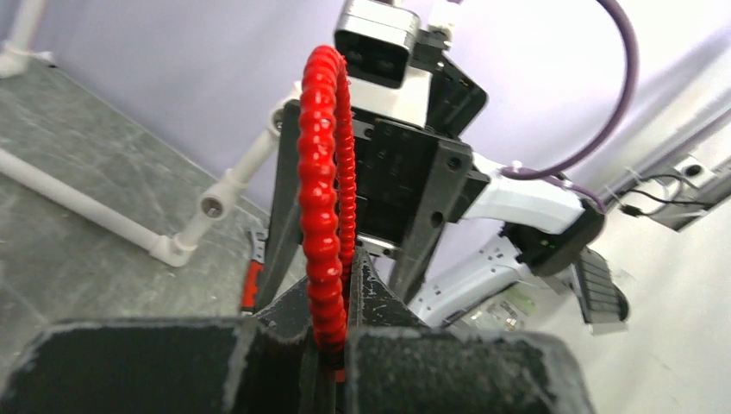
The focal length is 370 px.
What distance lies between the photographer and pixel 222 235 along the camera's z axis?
2.151 feet

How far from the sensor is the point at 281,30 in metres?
0.664

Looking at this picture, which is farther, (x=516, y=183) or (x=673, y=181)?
(x=673, y=181)

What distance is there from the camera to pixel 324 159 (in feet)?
0.213

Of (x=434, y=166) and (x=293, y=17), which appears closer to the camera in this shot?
(x=434, y=166)

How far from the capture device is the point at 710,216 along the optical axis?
103.0 centimetres

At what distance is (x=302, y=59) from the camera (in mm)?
687

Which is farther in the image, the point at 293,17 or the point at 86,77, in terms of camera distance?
the point at 86,77

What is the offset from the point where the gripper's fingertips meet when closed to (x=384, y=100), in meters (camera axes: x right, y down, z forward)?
(0.019, -0.084, 0.079)

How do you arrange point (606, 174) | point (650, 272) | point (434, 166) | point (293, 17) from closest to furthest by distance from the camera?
point (434, 166), point (293, 17), point (606, 174), point (650, 272)

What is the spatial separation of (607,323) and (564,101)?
48.9 cm

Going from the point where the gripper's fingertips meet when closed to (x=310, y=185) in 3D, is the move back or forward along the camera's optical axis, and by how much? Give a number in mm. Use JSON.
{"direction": "back", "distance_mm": 85}

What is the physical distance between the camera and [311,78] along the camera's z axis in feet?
0.236

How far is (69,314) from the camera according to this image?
412 mm

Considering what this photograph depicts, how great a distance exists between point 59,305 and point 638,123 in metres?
1.031

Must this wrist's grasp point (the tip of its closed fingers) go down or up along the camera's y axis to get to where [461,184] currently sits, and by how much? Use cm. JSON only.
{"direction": "up", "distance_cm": 3.2}

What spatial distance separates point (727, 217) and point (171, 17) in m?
1.458

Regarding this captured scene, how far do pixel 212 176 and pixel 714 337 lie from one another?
166.0 cm

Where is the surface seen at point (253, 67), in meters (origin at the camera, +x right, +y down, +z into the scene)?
(-0.210, -0.266, 0.698)

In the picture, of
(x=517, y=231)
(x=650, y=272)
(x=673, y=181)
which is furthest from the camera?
(x=650, y=272)

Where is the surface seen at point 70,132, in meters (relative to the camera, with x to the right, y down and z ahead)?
(-0.469, -0.123, 0.587)

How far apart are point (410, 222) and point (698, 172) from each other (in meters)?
0.765

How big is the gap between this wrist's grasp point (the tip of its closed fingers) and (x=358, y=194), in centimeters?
9.6

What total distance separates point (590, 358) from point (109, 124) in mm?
1601

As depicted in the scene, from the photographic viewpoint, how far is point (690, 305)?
1.195 metres

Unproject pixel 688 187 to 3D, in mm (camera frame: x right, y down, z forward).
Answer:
(597, -40, 678)

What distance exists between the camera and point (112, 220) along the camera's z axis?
19.88 inches
